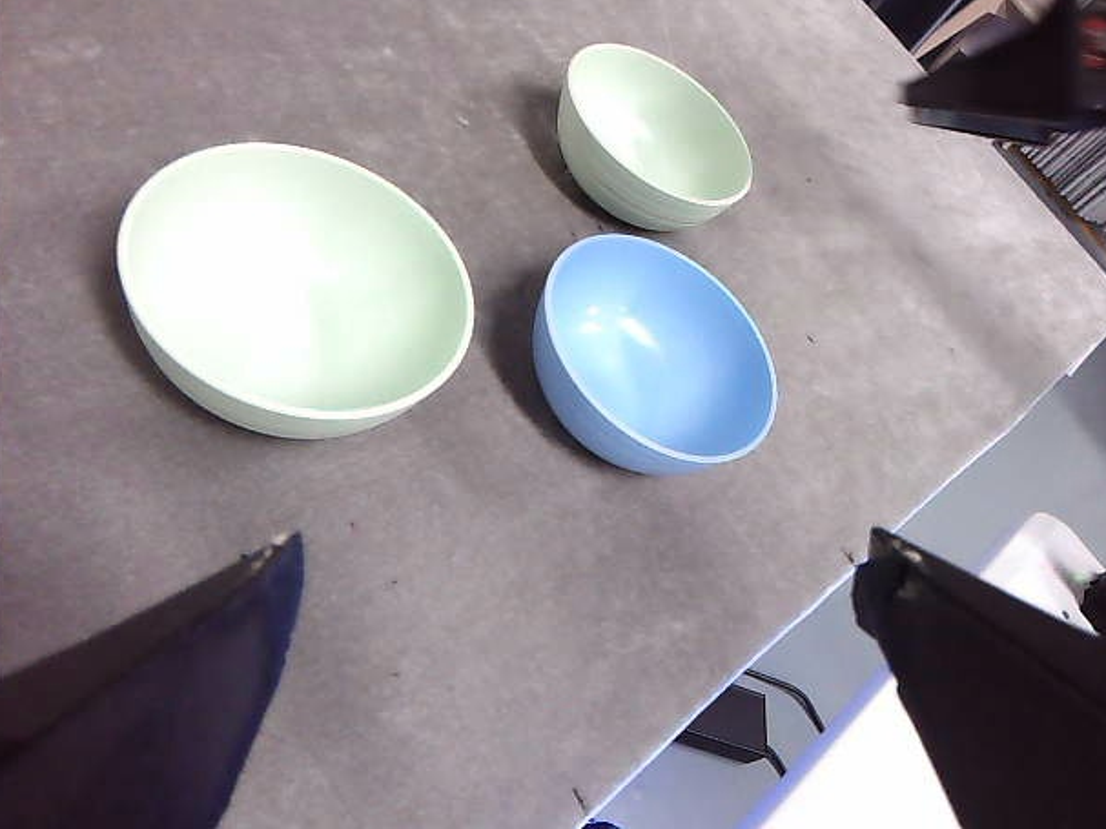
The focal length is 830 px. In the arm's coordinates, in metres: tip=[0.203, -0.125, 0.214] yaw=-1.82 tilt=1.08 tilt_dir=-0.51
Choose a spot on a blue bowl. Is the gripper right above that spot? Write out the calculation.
Blue bowl: at (656, 350)
Where the gripper would land: (325, 820)
Error right in the picture ≈ 0.138 m
Error up in the picture ≈ 0.250 m
Picture right, in the arm's axes = (cos(yaw), sin(yaw)) = (cos(-1.82), sin(-1.82)) = (-0.247, -0.969)
Picture up, in the arm's axes = (-sin(yaw), cos(yaw)) = (0.969, -0.247)
Move = error right × picture right + error up × picture up = 0.138 × (-0.247, -0.969) + 0.250 × (0.969, -0.247) = (0.208, -0.195) m
Goal = tip + move = (0.203, -0.125) + (0.208, -0.195) = (0.411, -0.320) m
Distance to move = √(0.208² + (-0.195)²) = 0.285 m
Lined up (within 0.02 m)? 0.285 ≥ 0.02, so no
